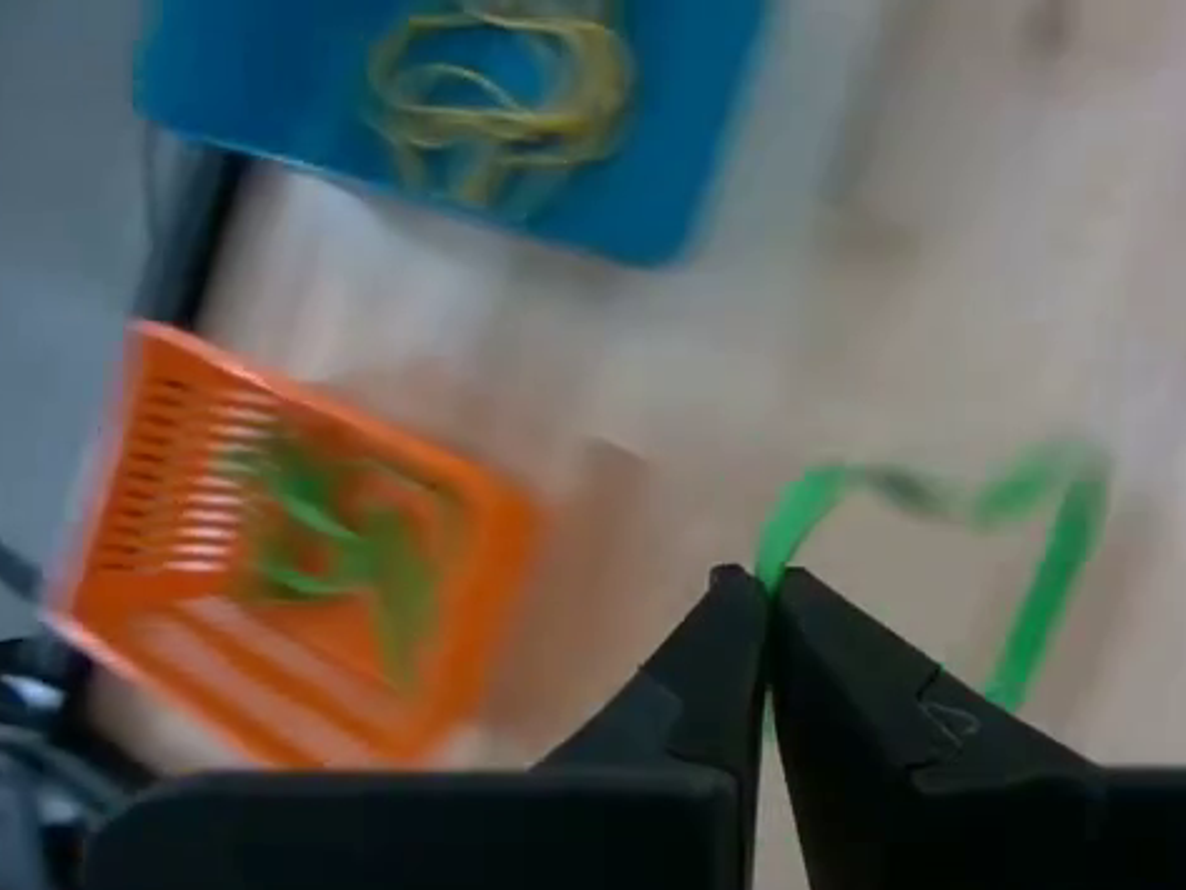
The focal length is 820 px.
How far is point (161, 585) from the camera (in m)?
0.30
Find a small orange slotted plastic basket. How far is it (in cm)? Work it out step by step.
Pixel: (264, 665)
Opposite edges: (96, 492), (490, 667)
Span in pixels = √((490 − 96)² + (667 − 492)²) = 431 px
Real span ≈ 14.9 cm
Depth = focal length × real span / span in pixels = 820 × 14.9 / 431 = 28.3 cm
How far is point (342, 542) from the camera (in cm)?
30.3
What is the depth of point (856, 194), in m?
0.25
